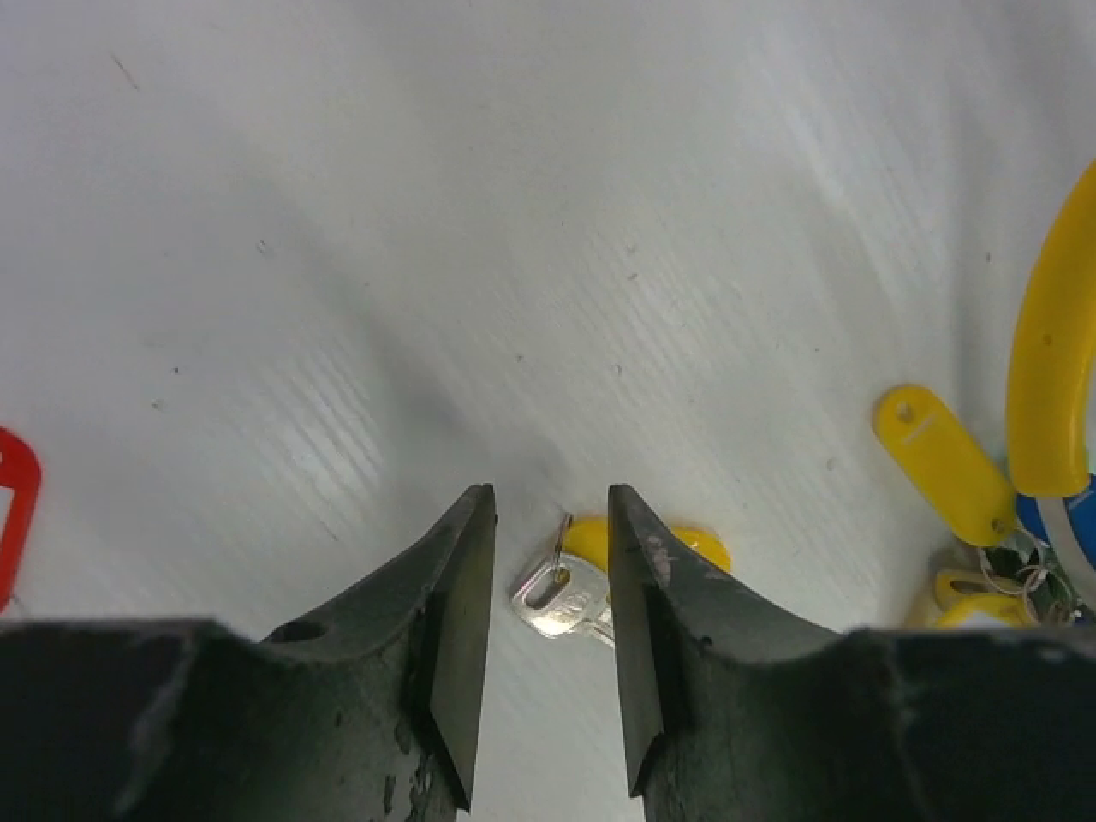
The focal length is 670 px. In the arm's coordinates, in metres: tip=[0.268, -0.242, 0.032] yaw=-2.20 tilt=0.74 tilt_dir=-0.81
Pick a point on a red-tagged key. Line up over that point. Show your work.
Red-tagged key: at (21, 475)
Where the gripper would land: (535, 473)
Gap right in the picture ≈ -0.117 m
Gap up in the picture ≈ 0.005 m
Picture right, in the arm's axes = (cos(yaw), sin(yaw)) = (cos(-2.20), sin(-2.20)) = (-0.589, -0.808)
Picture up, in the arm's axes = (-sin(yaw), cos(yaw)) = (0.808, -0.589)
Move = gap right · picture right + gap up · picture up = -0.117 · (-0.589, -0.808) + 0.005 · (0.808, -0.589) = (0.073, 0.092) m
Target = tip + move = (0.268, -0.242) + (0.073, 0.092) = (0.341, -0.150) m
Distance to move = √(0.073² + 0.092²) = 0.117 m
Lined up before the move (within 0.02 m)? 0.117 ≥ 0.02, so no
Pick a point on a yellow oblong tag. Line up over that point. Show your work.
Yellow oblong tag: at (922, 435)
Where the gripper would land: (535, 473)
Gap right in the picture ≈ 0.104 m
Gap up in the picture ≈ 0.007 m
Picture right, in the arm's axes = (cos(yaw), sin(yaw)) = (cos(-2.20), sin(-2.20)) = (-0.589, -0.808)
Picture up, in the arm's axes = (-sin(yaw), cos(yaw)) = (0.808, -0.589)
Move = gap right · picture right + gap up · picture up = 0.104 · (-0.589, -0.808) + 0.007 · (0.808, -0.589) = (-0.056, -0.088) m
Target = tip + move = (0.268, -0.242) + (-0.056, -0.088) = (0.212, -0.330) m
Distance to move = √((-0.056)² + (-0.088)²) = 0.104 m
Lined up before the move (within 0.02 m)? 0.104 ≥ 0.02, so no
